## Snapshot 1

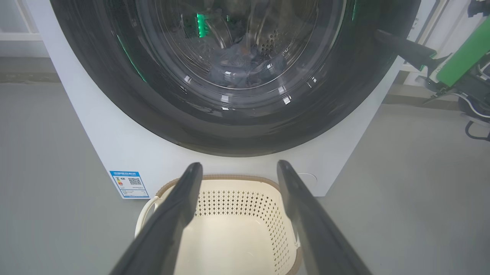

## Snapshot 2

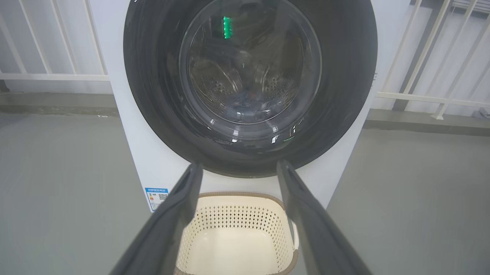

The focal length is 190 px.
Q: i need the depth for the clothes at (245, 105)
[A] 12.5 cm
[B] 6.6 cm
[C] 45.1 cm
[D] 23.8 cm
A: [C]
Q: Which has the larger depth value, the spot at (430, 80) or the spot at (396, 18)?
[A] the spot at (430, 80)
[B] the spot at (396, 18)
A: [A]
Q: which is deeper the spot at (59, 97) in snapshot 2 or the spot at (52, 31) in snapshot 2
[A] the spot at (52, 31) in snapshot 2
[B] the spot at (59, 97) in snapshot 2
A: [B]
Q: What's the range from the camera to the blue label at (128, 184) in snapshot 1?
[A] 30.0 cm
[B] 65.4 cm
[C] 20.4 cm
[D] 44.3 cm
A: [D]
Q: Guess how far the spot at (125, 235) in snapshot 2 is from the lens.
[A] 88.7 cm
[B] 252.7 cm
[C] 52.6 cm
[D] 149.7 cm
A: [C]
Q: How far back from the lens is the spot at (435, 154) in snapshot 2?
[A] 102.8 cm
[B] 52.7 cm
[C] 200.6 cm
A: [A]
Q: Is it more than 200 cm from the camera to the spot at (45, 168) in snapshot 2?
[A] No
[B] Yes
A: [A]
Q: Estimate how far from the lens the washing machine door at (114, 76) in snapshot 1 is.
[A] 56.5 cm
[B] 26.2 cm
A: [B]
